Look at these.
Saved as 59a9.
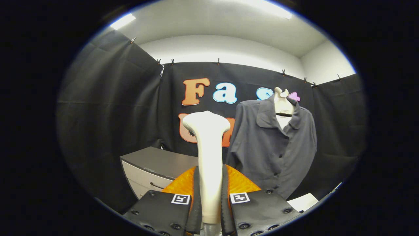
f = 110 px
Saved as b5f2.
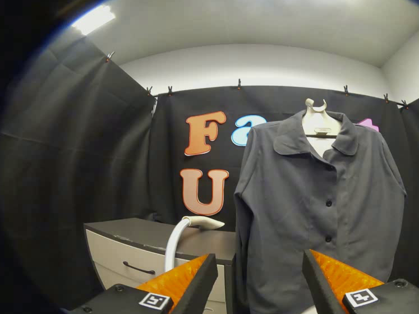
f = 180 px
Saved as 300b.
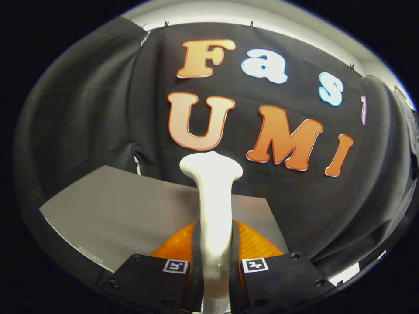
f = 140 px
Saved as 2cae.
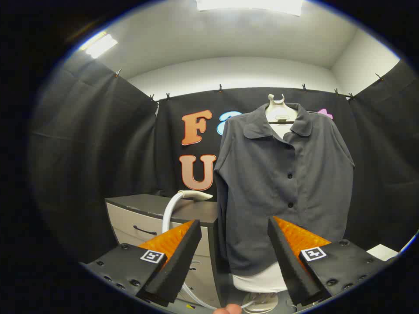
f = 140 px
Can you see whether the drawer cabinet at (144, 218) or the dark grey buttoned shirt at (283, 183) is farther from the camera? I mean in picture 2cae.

the drawer cabinet

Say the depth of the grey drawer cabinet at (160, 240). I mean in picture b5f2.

44.5cm

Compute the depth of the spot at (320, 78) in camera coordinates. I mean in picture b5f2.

132.3cm

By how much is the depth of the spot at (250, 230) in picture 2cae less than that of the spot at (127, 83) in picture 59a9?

26.1cm

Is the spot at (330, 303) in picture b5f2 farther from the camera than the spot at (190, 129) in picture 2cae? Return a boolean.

false

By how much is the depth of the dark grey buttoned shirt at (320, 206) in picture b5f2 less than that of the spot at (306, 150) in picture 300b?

24.3cm

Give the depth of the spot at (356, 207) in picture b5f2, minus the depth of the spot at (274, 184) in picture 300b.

-35.9cm

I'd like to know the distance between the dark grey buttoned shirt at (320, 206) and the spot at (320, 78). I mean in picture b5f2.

157.2cm

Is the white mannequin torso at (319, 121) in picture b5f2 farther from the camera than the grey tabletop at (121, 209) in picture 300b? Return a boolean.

true

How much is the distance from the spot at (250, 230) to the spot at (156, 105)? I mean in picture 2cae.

145.3cm

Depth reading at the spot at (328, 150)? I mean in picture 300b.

55.4cm

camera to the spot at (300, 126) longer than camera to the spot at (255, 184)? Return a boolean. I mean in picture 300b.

false

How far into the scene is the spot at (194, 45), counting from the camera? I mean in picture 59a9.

116.2cm

